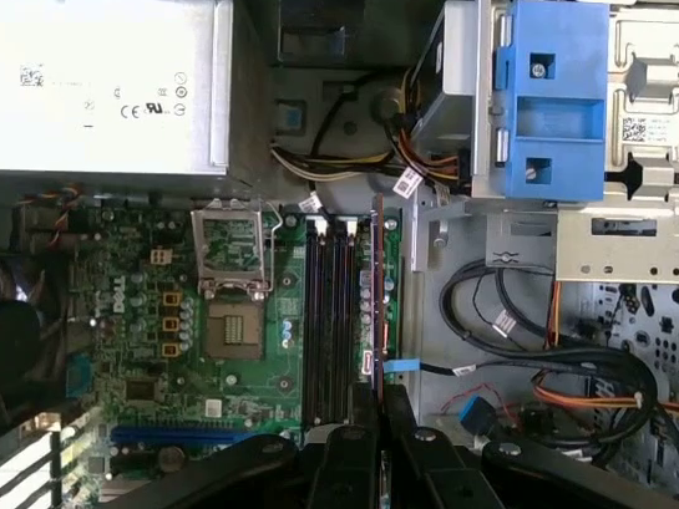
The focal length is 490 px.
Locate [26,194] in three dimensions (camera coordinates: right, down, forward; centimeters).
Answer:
(-18.3, -3.5, 28.7)

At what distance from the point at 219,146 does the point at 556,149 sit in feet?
0.463

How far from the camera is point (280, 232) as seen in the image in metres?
0.354

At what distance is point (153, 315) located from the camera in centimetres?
35.6

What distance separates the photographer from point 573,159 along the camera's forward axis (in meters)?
0.200

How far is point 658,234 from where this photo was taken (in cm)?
21.0

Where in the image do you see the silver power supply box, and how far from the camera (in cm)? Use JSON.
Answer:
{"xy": [82, 80], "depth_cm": 21.0}

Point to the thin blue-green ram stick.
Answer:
(379,303)

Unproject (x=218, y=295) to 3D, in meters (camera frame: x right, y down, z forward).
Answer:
(-0.087, 0.030, 0.355)

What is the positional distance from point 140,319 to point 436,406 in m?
0.229

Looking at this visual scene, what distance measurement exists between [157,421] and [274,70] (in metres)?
0.272

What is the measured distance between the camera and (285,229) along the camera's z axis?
354mm

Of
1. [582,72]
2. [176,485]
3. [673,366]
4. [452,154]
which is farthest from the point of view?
[452,154]

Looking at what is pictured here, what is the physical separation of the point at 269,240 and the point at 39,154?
0.534ft

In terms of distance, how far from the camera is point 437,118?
0.251 metres

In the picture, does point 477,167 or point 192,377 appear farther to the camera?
point 192,377

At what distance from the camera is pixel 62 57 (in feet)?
0.689

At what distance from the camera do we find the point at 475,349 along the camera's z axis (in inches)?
14.55

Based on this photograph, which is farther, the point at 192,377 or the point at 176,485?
the point at 192,377
